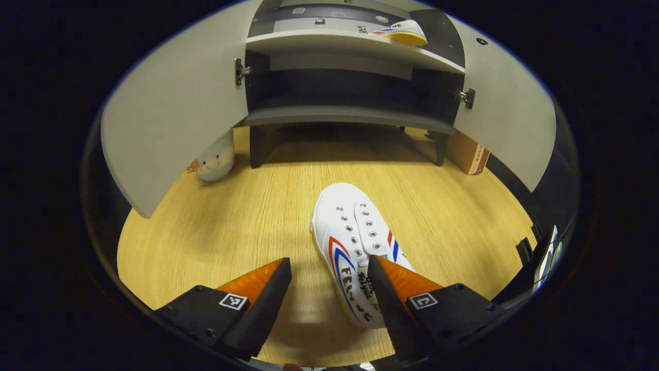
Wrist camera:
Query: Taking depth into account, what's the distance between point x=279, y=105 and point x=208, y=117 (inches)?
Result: Approx. 8.2 inches.
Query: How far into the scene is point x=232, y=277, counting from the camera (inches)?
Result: Approx. 6.4 inches.
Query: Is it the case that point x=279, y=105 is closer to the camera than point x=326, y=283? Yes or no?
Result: No.
